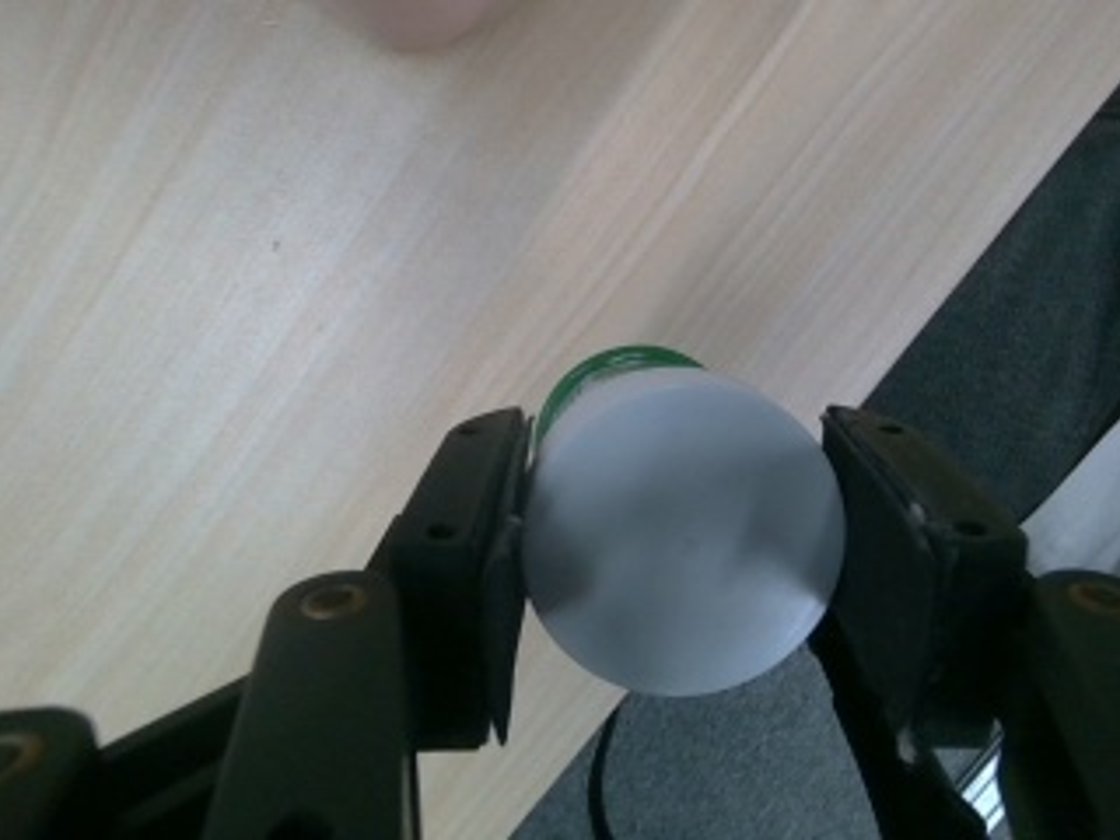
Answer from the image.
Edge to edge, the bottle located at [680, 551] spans 4 centimeters.
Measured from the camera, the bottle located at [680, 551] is 9 centimeters away.
